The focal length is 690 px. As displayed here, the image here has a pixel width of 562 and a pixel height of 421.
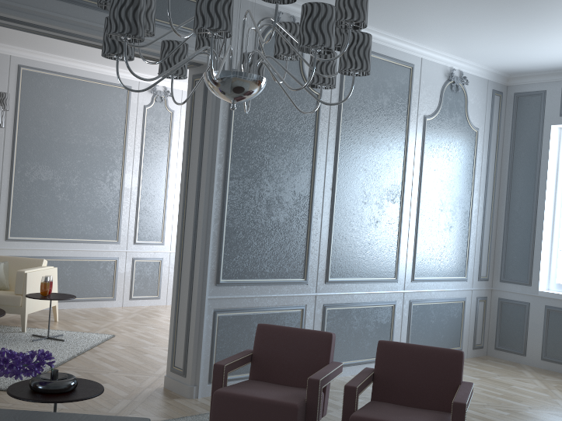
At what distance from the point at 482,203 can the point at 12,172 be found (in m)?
4.80

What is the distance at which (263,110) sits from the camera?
477 cm

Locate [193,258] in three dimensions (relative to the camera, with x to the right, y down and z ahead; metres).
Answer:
(-0.57, 0.32, 4.57)

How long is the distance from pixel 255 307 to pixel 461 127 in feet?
8.94

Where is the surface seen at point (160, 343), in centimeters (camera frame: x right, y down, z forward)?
(-108, 119, 621)

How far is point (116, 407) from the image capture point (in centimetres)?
423

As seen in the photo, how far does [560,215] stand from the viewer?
6.37m

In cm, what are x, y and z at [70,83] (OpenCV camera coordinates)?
(-230, -139, 766)

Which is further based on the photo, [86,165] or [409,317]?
[86,165]

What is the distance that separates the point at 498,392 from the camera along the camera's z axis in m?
5.23

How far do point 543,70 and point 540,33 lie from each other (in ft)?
4.16

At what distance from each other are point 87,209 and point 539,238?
483 centimetres

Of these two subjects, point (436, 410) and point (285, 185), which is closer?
point (436, 410)

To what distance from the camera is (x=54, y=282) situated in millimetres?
6887

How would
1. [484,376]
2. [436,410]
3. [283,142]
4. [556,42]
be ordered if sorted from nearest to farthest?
[436,410], [283,142], [556,42], [484,376]

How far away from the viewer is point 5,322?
671 cm

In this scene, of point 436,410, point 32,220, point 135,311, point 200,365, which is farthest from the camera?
point 135,311

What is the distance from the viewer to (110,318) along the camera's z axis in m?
7.37

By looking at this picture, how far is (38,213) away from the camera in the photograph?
7.50m

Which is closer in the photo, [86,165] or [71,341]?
[71,341]

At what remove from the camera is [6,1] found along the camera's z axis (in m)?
3.65

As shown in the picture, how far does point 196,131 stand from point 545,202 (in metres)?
3.48

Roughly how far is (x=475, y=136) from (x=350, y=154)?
5.48ft
